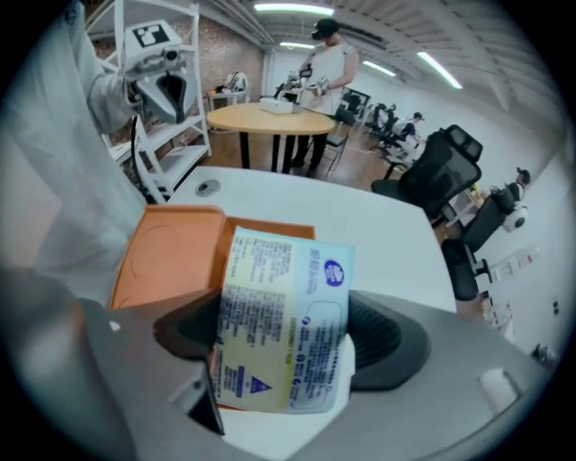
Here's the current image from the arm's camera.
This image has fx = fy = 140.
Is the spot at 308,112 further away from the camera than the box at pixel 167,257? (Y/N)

Y

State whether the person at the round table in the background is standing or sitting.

Standing

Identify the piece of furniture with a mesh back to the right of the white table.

It is a black office chair.

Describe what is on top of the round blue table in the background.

The round table is light wood-coloured, not blue; a white object sits on it.

